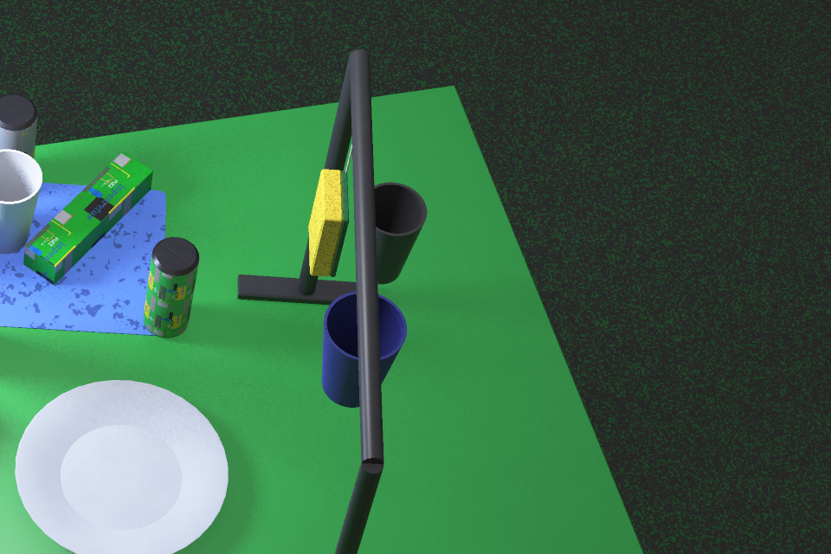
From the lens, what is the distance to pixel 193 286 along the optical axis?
284.6cm

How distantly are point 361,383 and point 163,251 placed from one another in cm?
50.1

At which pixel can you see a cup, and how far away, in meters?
(396,227), 2.605 meters

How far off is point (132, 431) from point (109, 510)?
0.105 m

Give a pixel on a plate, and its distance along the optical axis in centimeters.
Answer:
(121, 470), 279.3 centimeters

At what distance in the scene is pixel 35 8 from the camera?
410.4cm

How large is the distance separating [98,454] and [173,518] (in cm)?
11.7

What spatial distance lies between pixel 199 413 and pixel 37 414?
0.180 m

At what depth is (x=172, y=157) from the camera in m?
3.061

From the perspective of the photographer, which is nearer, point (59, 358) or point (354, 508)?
point (354, 508)

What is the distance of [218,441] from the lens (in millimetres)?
2817

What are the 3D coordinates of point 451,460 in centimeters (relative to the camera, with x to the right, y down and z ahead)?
(4.1, 21.0, 287.7)

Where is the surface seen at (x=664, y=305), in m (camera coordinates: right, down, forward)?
(0.392, 0.046, 3.969)

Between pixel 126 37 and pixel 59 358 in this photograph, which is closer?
pixel 59 358

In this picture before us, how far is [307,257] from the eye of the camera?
2.904 metres

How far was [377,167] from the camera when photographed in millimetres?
3104

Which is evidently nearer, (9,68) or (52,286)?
(52,286)

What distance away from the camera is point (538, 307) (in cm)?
302.2

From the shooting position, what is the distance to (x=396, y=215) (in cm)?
259.3
